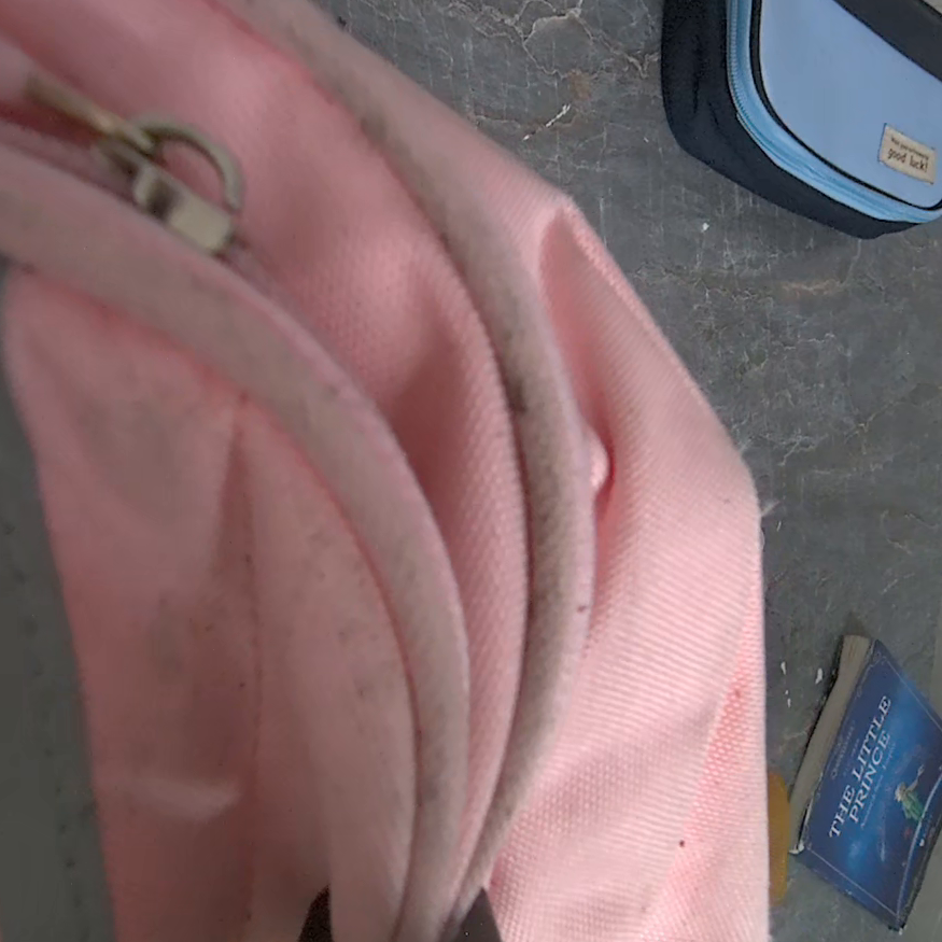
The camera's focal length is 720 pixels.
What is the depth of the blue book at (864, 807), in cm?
48.9
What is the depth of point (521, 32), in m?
0.308
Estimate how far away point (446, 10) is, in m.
0.286
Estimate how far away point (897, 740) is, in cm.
52.8
